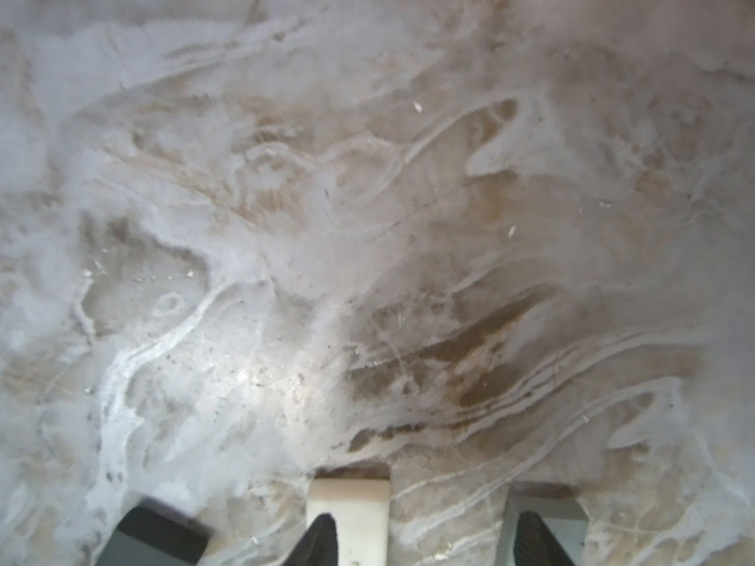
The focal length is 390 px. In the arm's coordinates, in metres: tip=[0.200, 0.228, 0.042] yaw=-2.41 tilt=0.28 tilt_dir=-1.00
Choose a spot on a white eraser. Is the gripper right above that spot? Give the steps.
White eraser: pixel (363, 544)
Where the gripper would land: (427, 467)
Offset right in the image ≈ -0.020 m
Offset up in the image ≈ -0.019 m
Image right, in the arm's axes = (cos(yaw), sin(yaw)) = (cos(-2.41), sin(-2.41)) = (-0.744, -0.668)
Image up, in the arm's axes = (-sin(yaw), cos(yaw)) = (0.668, -0.744)
Move = offset right × image right + offset up × image up = -0.020 × (-0.744, -0.668) + (-0.019) × (0.668, -0.744) = (0.002, 0.027) m
Goal = tip + move = (0.200, 0.228) + (0.002, 0.027) = (0.202, 0.255) m
Distance to move = √(0.002² + 0.027²) = 0.027 m
Lined up (within 0.02 m)? 0.027 ≥ 0.02, so no
